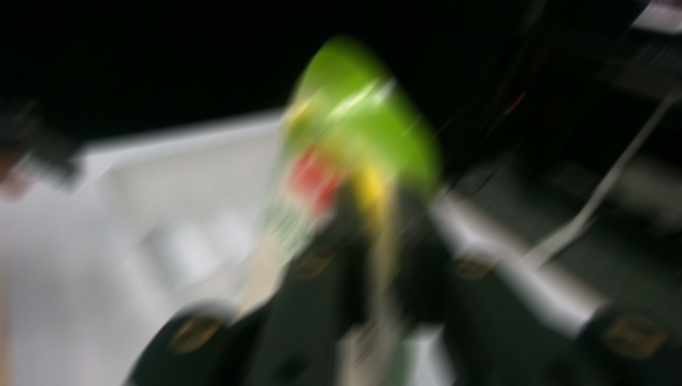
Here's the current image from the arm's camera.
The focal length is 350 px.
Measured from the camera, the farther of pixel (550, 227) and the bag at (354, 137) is pixel (550, 227).
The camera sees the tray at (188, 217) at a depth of 385 mm.
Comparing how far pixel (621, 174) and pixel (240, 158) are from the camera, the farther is pixel (621, 174).
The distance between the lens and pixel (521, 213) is 1689 mm.
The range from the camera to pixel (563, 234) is 1569 mm.
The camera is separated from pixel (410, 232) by 77 mm.
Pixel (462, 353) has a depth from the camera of 67 mm.
